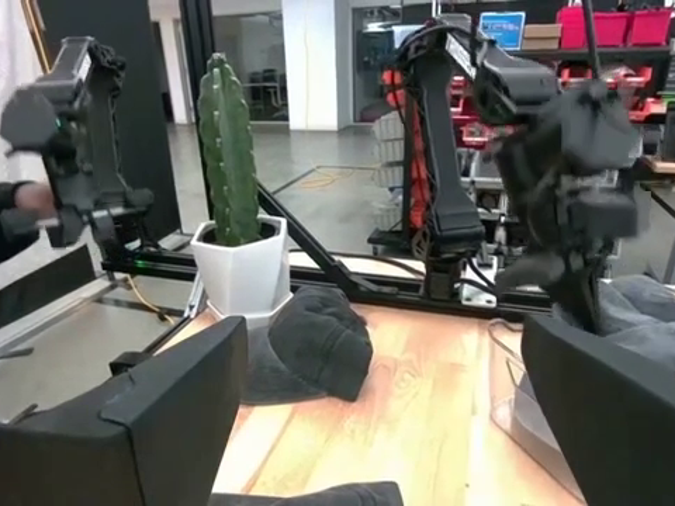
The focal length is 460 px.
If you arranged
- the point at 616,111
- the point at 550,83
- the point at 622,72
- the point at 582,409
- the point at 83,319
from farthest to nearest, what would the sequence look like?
the point at 83,319 → the point at 622,72 → the point at 550,83 → the point at 616,111 → the point at 582,409

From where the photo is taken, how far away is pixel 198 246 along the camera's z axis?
0.65 m

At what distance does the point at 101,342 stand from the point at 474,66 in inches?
89.61

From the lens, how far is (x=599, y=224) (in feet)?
1.32

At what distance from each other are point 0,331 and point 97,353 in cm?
53.3

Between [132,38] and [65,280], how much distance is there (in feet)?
4.78

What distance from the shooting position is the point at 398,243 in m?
2.93

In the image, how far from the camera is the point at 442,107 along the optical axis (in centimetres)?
64.8

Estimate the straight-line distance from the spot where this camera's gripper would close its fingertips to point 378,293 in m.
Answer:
0.64

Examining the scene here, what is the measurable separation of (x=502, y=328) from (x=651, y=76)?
2.05m

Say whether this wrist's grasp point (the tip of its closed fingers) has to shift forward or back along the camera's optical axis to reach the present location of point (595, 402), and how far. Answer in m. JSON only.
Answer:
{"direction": "back", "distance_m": 0.030}

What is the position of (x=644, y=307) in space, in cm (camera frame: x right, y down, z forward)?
(30.9, 5.4, 45.3)

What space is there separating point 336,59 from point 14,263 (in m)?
4.23

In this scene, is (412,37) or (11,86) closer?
(412,37)

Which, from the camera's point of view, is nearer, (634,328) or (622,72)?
(634,328)

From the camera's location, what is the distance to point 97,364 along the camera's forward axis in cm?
206.7

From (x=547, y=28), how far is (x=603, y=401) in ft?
7.68

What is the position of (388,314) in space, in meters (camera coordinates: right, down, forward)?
(0.081, 0.097, 0.720)

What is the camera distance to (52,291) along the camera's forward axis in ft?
8.18

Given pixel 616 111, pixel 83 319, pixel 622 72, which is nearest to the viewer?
pixel 616 111

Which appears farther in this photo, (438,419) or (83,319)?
(83,319)

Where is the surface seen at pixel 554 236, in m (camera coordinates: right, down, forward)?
(0.203, -0.015, 0.424)

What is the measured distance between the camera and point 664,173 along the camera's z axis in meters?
2.07

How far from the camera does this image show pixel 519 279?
41.2cm

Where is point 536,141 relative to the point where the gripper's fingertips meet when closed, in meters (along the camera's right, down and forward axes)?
(0.167, -0.119, 0.297)

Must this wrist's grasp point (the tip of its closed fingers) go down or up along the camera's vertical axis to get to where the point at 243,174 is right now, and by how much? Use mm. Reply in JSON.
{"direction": "up", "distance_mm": 126}

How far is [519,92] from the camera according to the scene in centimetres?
43.3
